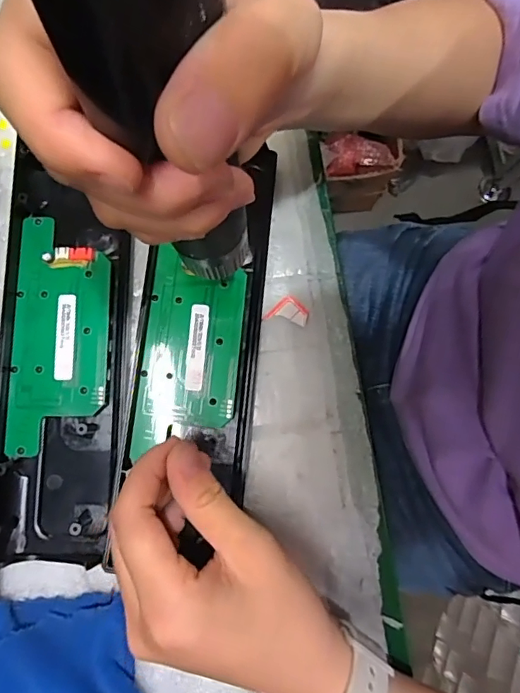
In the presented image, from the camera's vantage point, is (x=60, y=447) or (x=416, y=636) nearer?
(x=60, y=447)

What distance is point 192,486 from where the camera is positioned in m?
0.220

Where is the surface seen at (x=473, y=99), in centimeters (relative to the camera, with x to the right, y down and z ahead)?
(12.4, -14.7, 29.2)

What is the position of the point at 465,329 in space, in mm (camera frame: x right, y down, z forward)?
(154, -15, 390)

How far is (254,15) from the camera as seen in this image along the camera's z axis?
0.317 feet

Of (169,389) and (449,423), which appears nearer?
(169,389)

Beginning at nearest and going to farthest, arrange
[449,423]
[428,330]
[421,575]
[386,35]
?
[386,35] → [449,423] → [428,330] → [421,575]

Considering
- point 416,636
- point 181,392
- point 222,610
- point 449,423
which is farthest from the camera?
point 416,636

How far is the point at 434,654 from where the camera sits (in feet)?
3.305

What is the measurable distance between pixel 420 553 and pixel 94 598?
1.008 feet

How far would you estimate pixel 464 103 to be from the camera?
0.291 metres

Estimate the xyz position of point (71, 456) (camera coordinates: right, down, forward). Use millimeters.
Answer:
(-109, 61, 282)

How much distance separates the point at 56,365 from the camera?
279 millimetres

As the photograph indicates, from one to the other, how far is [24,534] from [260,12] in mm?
276

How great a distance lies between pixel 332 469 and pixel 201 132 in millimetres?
230

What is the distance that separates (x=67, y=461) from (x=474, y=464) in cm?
28.0

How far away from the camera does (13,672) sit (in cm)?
26.2

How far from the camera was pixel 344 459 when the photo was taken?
11.61 inches

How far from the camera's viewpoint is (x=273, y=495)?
0.936 ft

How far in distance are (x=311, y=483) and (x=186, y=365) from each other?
3.83 inches

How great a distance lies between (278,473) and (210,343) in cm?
8.3

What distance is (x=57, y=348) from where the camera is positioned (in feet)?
0.919

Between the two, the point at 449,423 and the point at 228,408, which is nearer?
the point at 228,408
